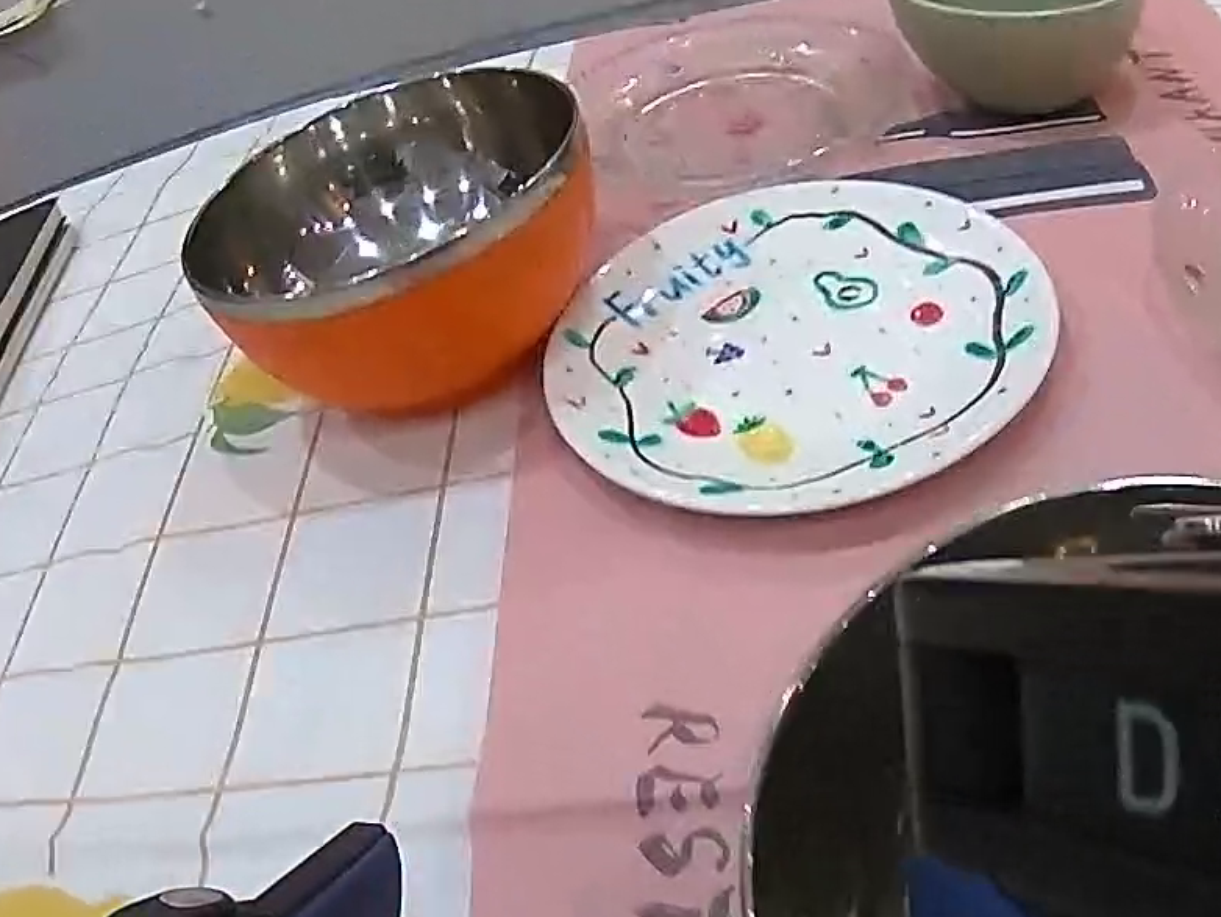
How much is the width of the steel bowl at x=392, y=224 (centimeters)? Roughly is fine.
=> 11 centimeters.
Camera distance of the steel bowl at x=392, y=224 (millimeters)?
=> 354 millimeters.
